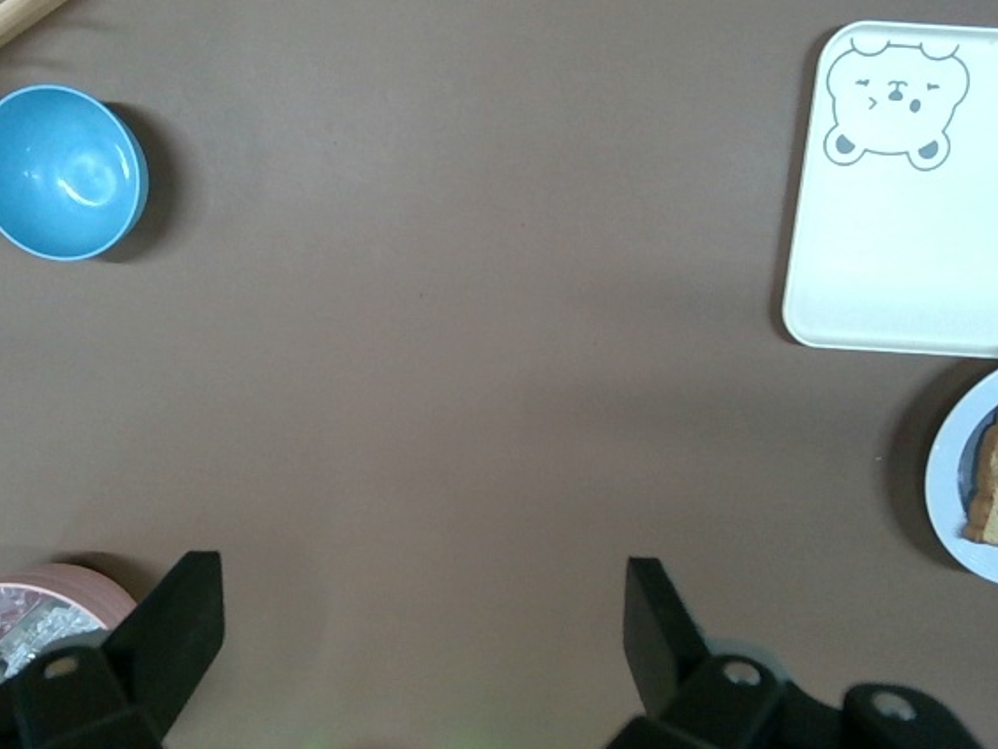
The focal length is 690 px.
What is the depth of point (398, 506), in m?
0.635
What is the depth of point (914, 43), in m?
0.551
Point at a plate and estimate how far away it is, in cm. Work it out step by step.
Position in the image: (908, 255)
Endpoints: (904, 350), (924, 26)
Apparent size = √((924 − 904)² + (350 − 26)²) = 325 px
True size ≈ 26.8 cm
Distance from the camera = focal length × true size / apparent size = 690 × 26.8 / 325 = 56.9 cm
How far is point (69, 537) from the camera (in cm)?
64.8
